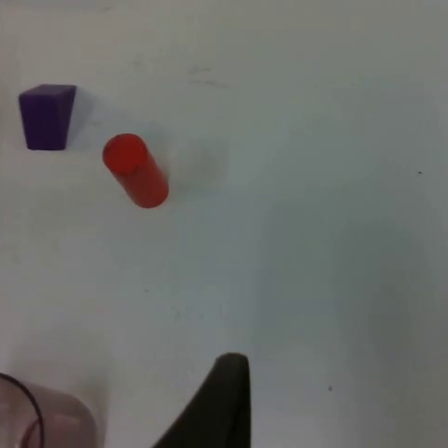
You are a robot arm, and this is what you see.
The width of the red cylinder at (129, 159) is 3cm.
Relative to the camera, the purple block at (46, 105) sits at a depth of 42cm.
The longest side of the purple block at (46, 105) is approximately 5cm.
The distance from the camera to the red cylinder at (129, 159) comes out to 37cm.
